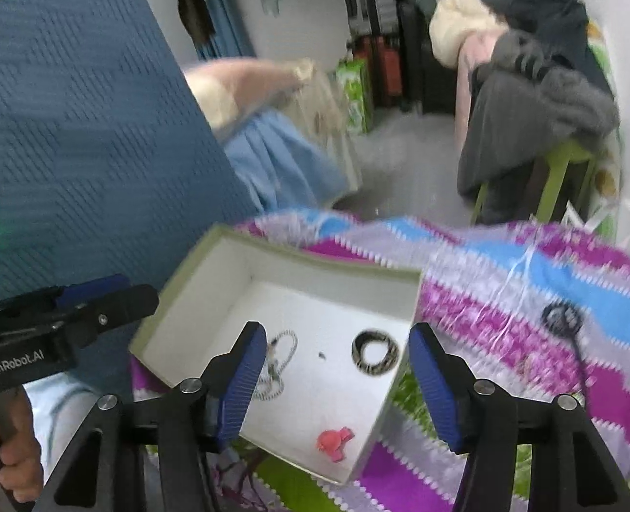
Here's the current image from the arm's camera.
(1) Please determine how far apart point (268, 110) and the round pendant @ (562, 318) are. Tell me briefly.
Solution: approx 545 millimeters
(2) What depth would a depth sensor at the camera report for the round pendant @ (562, 318)? Tell me briefly.
Solution: That's 253 millimeters.
(3) Point (243, 168) and point (372, 151): which is further from the camera? Tell me briefly.
Solution: Point (372, 151) sits farther back.
(4) Estimate how far from the lens point (152, 351) is. Tell me briefly.
Solution: The depth is 277 millimeters.
(5) Tell me the distance between point (405, 266) and point (483, 350). Tell me briefly.
Solution: ~142 millimeters
